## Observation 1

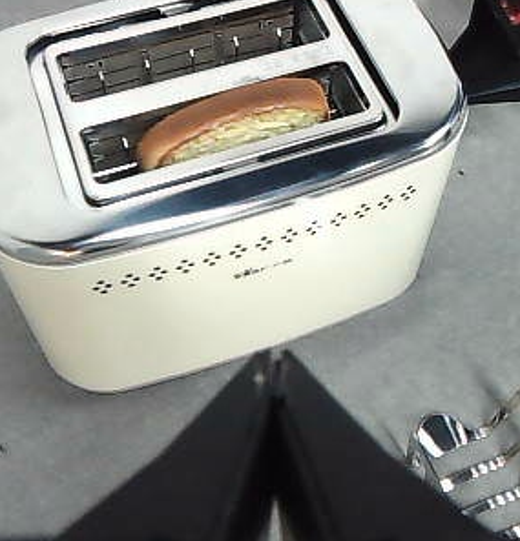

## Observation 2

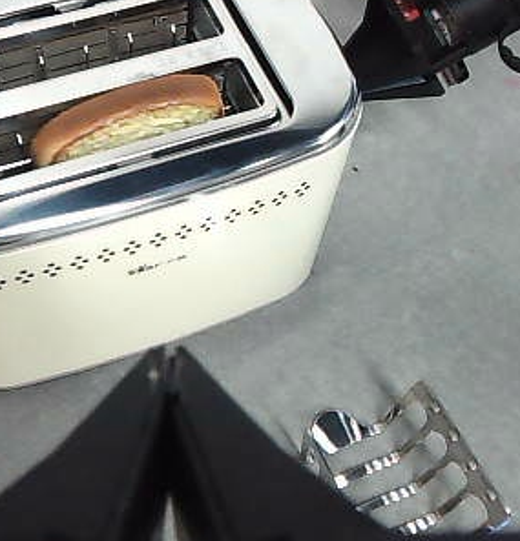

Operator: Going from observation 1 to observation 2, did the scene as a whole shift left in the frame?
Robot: yes
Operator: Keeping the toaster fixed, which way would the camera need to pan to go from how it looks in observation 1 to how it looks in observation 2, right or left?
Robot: right
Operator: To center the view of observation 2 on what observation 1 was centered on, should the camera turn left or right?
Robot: left
